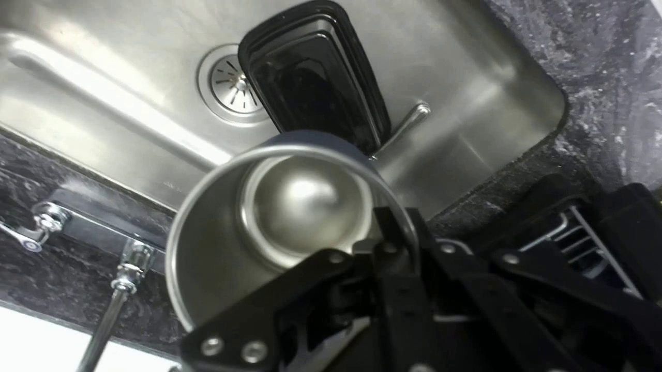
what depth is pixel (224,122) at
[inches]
~21.1 in
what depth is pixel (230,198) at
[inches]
~7.6 in
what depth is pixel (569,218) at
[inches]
~15.5 in
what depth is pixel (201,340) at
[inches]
~3.4 in
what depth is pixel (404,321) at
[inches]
~3.4 in
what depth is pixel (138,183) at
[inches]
~19.5 in
